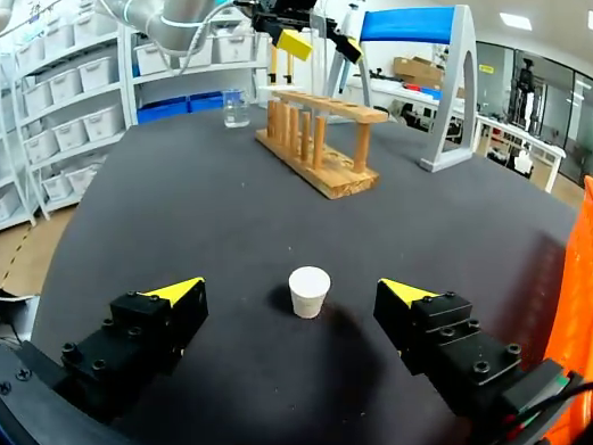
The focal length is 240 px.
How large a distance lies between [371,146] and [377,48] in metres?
3.25

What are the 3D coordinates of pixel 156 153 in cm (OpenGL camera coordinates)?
(-25.1, 11.8, -36.3)

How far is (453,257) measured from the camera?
0.17 meters

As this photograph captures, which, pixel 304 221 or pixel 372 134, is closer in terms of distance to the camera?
pixel 304 221

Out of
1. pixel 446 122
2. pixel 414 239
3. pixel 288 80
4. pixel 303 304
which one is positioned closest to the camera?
pixel 303 304

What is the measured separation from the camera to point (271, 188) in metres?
0.26

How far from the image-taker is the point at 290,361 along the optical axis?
4.35 inches

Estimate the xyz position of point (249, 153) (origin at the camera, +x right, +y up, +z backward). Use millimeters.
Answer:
(-71, 105, -349)

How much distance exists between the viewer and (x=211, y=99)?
156.6 cm

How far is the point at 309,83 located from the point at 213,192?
2660 mm

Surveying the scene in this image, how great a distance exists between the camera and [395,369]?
0.10 metres

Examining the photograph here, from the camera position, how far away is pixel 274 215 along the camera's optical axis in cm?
21.7

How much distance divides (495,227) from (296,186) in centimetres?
23.1

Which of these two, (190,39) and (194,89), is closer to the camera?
(190,39)

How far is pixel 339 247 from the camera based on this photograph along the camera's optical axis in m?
0.18

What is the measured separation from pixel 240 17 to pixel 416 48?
305.0cm

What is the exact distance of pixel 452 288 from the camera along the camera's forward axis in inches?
5.58

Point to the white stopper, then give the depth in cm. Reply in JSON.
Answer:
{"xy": [309, 291], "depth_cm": 11.8}
